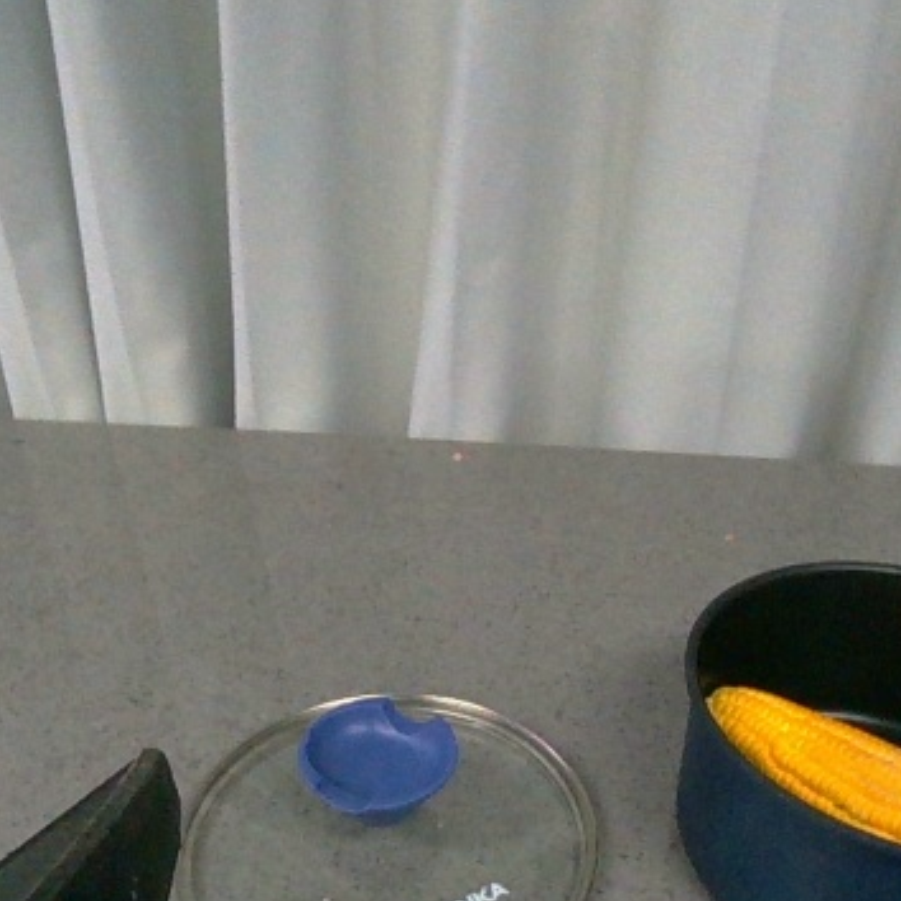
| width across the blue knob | 5.8 cm |
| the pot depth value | 32.5 cm |
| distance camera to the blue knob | 39.2 cm |
